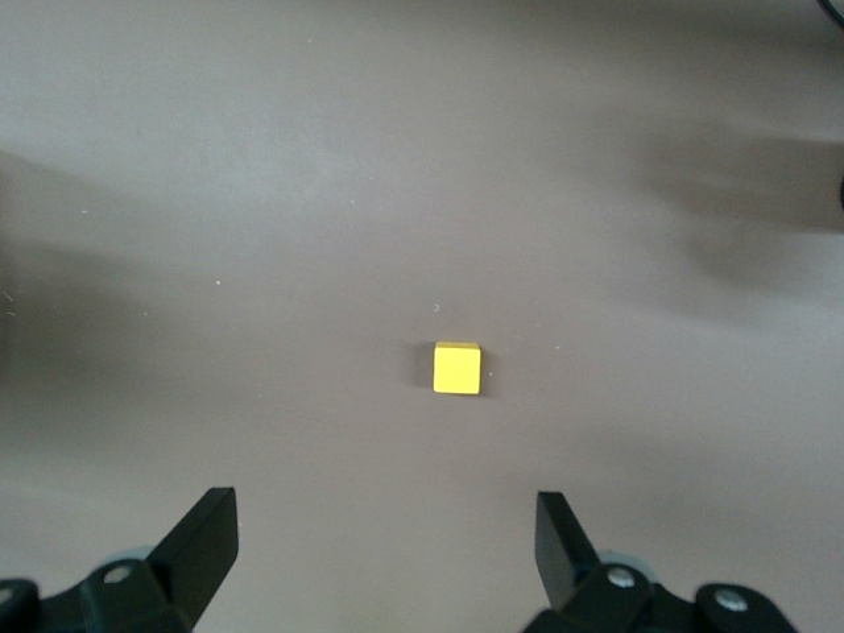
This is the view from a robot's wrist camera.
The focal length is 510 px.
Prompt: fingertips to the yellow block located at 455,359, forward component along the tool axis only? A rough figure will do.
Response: 16 in

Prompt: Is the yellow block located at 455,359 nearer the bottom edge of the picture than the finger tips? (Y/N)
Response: N

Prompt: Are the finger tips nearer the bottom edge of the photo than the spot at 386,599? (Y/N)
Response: N

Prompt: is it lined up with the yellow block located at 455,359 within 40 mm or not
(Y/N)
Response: N

